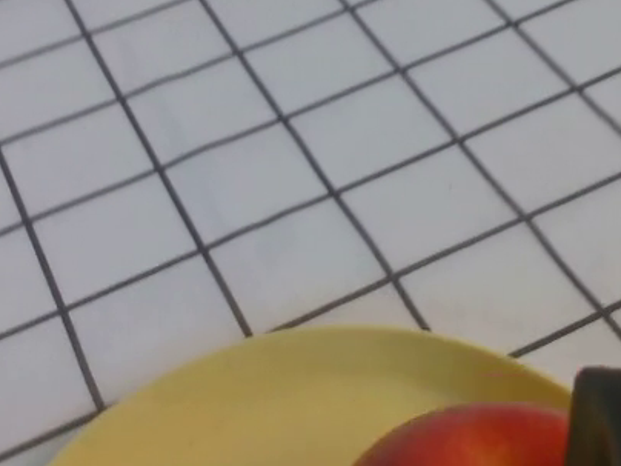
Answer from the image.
Looking at the point at (171,233) and the yellow plate at pixel (183,462), the camera sits closer to the yellow plate at pixel (183,462).
Depth comparison of the point at (508,325) and the point at (363,134): the farther is the point at (363,134).
The z-distance from the camera to the point at (464,337) is 26.9 cm.
The point at (495,303) is at a depth of 27.4 cm.
The range from the camera to the point at (192,76) is 34.6 cm.
As far as I can tell, the point at (271,96) is 33.6 cm from the camera.
